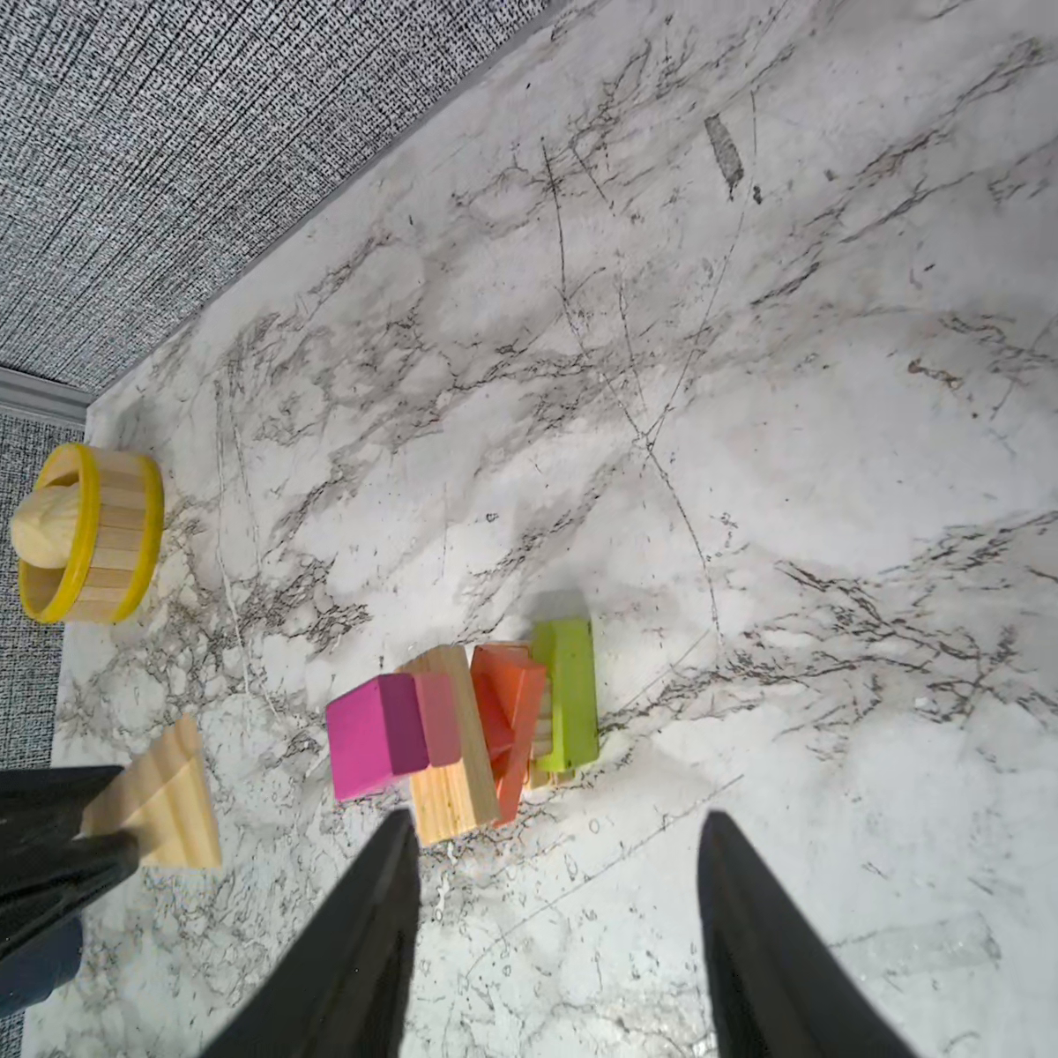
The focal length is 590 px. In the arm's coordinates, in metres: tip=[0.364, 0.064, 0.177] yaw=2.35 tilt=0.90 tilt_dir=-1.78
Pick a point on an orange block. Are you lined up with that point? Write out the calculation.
Orange block: pixel (510, 677)
Spot straight below the gripper: (798, 739)
Gap right in the picture ≈ -0.093 m
Gap up in the picture ≈ 0.022 m
Picture right, in the arm's axes = (cos(yaw), sin(yaw)) = (cos(2.35), sin(2.35)) = (-0.703, 0.711)
Picture up, in the arm's axes = (-sin(yaw), cos(yaw)) = (-0.711, -0.703)
Move = gap right × picture right + gap up × picture up = -0.093 × (-0.703, 0.711) + 0.022 × (-0.711, -0.703) = (0.050, -0.082) m
New position = tip + move = (0.364, 0.064) + (0.050, -0.082) = (0.414, -0.018) m
Distance to move = √(0.050² + (-0.082)²) = 0.096 m
Lined up (within 0.02 m)? 0.096 ≥ 0.02, so no
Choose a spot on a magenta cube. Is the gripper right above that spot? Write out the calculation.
Magenta cube: pixel (376, 736)
Spot straight below the gripper: (798, 739)
Gap right in the picture ≈ -0.101 m
Gap up in the picture ≈ 0.006 m
Picture right, in the arm's axes = (cos(yaw), sin(yaw)) = (cos(2.35), sin(2.35)) = (-0.703, 0.711)
Picture up, in the arm's axes = (-sin(yaw), cos(yaw)) = (-0.711, -0.703)
Move = gap right × picture right + gap up × picture up = -0.101 × (-0.703, 0.711) + 0.006 × (-0.711, -0.703) = (0.067, -0.076) m
New position = tip + move = (0.364, 0.064) + (0.067, -0.076) = (0.431, -0.012) m
Distance to move = √(0.067² + (-0.076)²) = 0.101 m
Lined up (within 0.02 m)? 0.101 ≥ 0.02, so no
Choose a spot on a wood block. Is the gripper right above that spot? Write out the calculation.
Wood block: pixel (152, 802)
Spot straight below the gripper: (798, 739)
Gap right in the picture ≈ -0.114 m
Gap up in the picture ≈ -0.004 m
Picture right, in the arm's axes = (cos(yaw), sin(yaw)) = (cos(2.35), sin(2.35)) = (-0.703, 0.711)
Picture up, in the arm's axes = (-sin(yaw), cos(yaw)) = (-0.711, -0.703)
Move = gap right × picture right + gap up × picture up = -0.114 × (-0.703, 0.711) + (-0.004) × (-0.711, -0.703) = (0.083, -0.078) m
New position = tip + move = (0.364, 0.064) + (0.083, -0.078) = (0.447, -0.014) m
Distance to move = √(0.083² + (-0.078)²) = 0.114 m
Lined up (within 0.02 m)? 0.114 ≥ 0.02, so no
